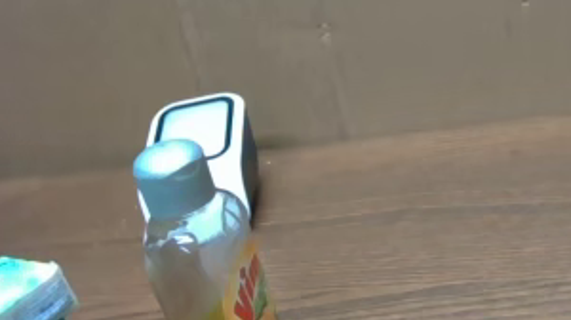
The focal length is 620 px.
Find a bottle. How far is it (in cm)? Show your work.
Pixel: (202, 261)
Endpoints: (165, 317), (264, 283)
Apparent size = sqrt((264 - 165)^2 + (317 - 283)^2) = 105 px
True size: about 4.6 cm
Distance = focal length * true size / apparent size = 620 * 4.6 / 105 = 27.2 cm
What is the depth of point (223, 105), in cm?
56.0
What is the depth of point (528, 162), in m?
0.534
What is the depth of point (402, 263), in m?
0.438
